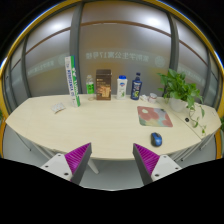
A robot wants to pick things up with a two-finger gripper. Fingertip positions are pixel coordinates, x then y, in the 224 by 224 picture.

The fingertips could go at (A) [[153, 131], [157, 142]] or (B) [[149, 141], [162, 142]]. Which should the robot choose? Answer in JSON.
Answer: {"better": "B", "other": "finger_hits_object"}

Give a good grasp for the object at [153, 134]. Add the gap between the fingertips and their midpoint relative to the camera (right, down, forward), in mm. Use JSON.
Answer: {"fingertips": [[148, 138], [162, 141]], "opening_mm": 88, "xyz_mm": [233, 151, 407]}

